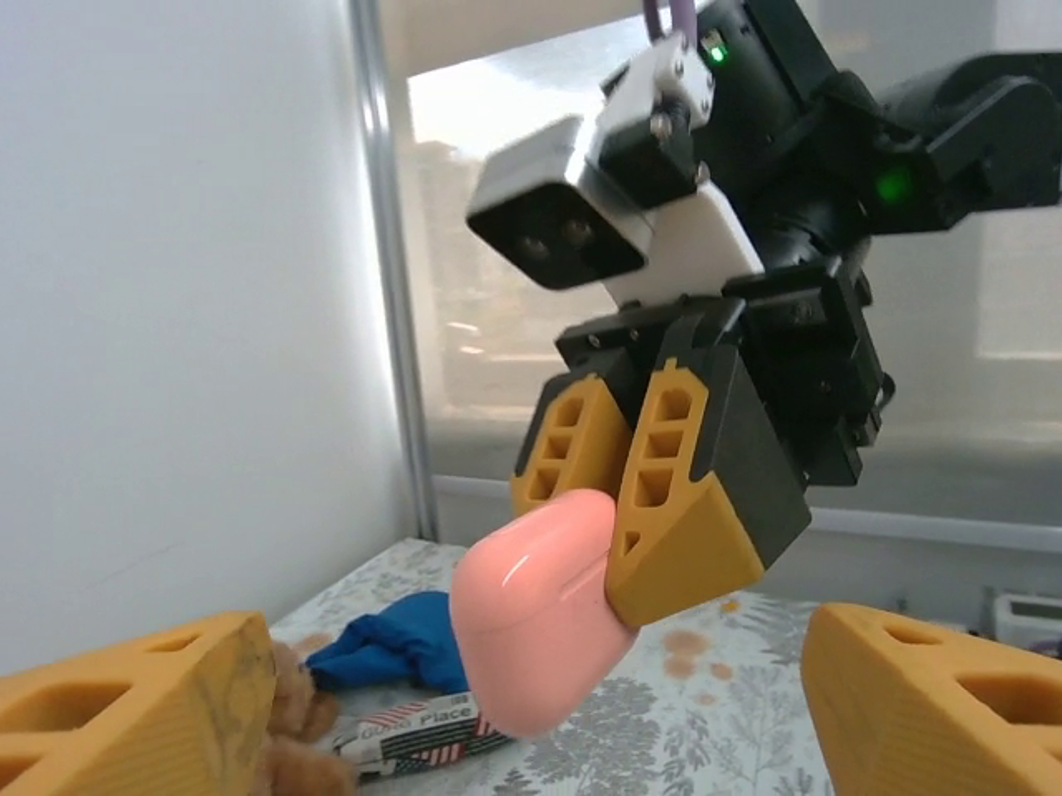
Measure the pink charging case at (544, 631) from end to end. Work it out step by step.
Physical size ~ 4.5 cm
Edges: (525, 514), (560, 723)
Size in the image = sqrt((560 - 525)**2 + (723 - 514)**2) = 212 px
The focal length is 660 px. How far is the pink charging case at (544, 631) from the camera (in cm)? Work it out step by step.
Distance = focal length * physical size / size in the image = 660 * 4.5 / 212 = 14.0 cm
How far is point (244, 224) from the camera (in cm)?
76.1
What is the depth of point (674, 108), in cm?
17.0
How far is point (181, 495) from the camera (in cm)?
70.1
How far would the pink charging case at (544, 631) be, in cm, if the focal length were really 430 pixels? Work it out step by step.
Distance = focal length * physical size / size in the image = 430 * 4.5 / 212 = 9.1 cm
